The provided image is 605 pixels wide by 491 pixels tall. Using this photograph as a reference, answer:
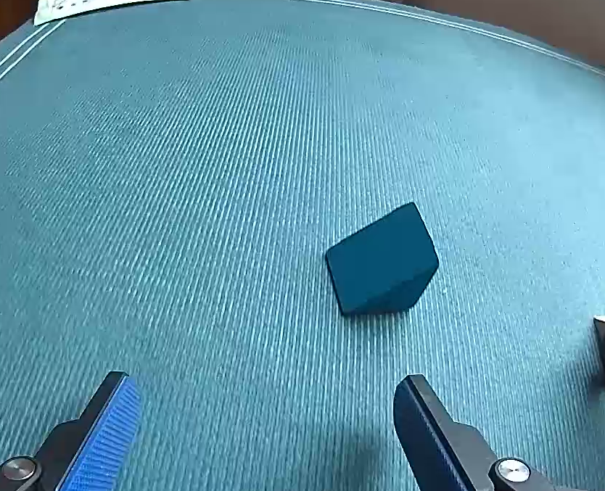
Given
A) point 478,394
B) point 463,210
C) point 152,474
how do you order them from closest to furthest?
1. point 152,474
2. point 478,394
3. point 463,210

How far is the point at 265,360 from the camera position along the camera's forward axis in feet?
0.444

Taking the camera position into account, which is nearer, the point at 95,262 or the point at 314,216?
the point at 95,262

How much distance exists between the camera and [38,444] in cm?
10.3

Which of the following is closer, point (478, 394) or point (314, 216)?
point (478, 394)

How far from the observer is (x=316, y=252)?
6.67 inches

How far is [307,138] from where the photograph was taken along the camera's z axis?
8.68 inches

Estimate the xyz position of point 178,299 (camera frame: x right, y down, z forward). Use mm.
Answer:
(-42, 18, 147)

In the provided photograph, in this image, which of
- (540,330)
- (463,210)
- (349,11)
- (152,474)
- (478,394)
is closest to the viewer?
(152,474)

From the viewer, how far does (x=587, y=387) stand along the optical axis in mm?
141

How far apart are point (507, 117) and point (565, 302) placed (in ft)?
0.507

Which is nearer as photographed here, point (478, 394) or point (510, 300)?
point (478, 394)

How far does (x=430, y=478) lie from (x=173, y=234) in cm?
12.5

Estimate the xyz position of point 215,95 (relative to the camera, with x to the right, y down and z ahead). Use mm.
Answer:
(-48, -86, 240)

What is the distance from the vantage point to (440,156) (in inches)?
8.94

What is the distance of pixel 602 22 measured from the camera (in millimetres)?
462

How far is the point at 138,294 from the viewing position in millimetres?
145

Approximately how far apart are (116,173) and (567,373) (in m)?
0.207

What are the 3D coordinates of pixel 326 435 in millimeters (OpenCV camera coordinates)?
(8, 55, 121)

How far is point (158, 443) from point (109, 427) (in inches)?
1.10

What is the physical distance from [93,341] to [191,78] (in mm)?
180

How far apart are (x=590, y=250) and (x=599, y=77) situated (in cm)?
34.3

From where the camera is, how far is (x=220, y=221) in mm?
174
